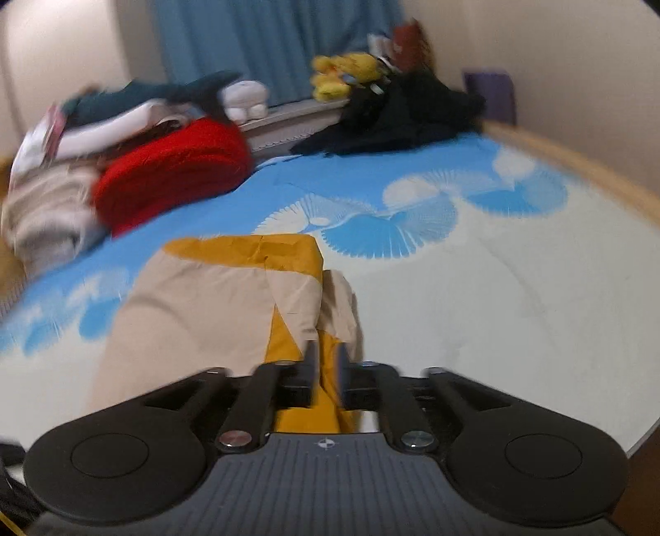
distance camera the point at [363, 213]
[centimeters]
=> approx. 58.8 cm
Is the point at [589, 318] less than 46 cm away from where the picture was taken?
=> yes
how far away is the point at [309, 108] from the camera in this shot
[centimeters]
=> approx. 126.8 cm
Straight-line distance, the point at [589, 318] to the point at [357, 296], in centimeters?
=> approx. 30.9 cm
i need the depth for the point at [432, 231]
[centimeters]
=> approx. 48.5 cm
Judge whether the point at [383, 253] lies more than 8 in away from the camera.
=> yes
